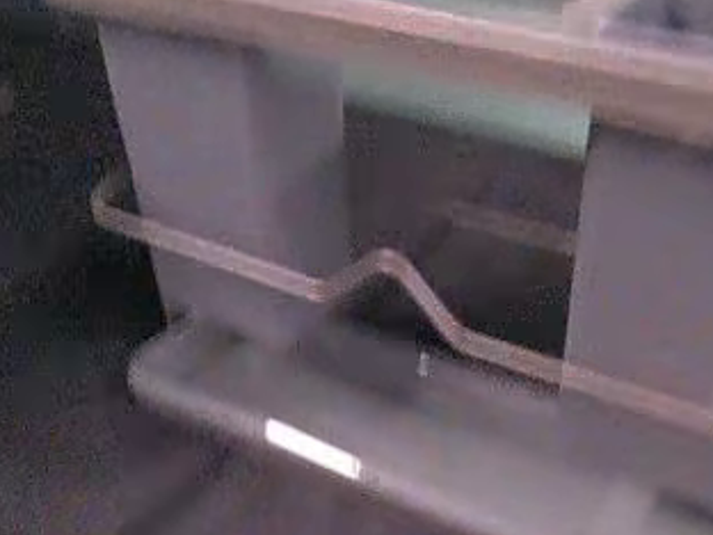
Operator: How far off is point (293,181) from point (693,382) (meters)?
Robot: That's roughly 0.129 meters.
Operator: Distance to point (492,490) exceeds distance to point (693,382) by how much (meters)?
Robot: Just about 0.071 meters.
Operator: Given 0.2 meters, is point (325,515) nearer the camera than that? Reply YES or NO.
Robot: NO.
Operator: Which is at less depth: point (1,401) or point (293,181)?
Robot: It's point (293,181).
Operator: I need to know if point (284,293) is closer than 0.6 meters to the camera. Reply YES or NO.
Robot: YES.
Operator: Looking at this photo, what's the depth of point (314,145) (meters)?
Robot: Somewhere near 0.278 meters.
